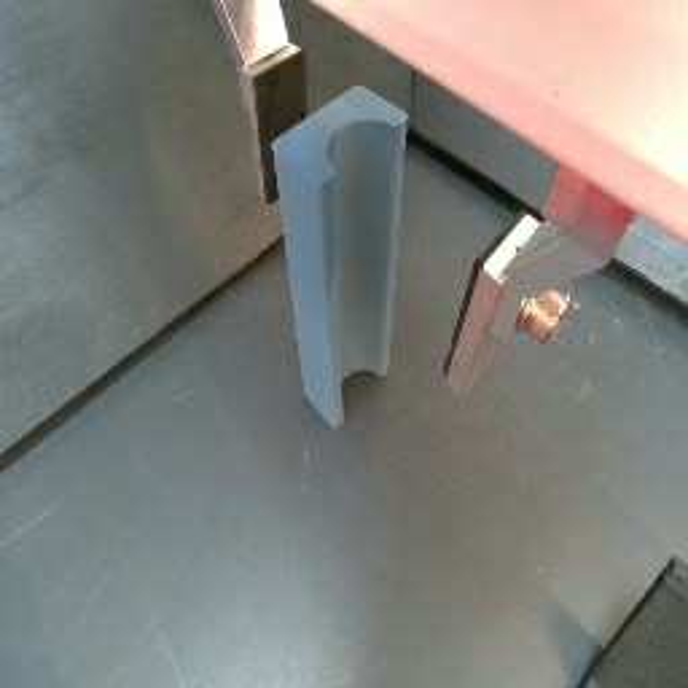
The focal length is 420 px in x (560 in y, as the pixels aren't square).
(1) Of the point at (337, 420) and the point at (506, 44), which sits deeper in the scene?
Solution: the point at (337, 420)
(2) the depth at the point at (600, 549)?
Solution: ~6.5 inches
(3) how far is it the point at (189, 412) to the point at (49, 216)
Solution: ~3.6 inches
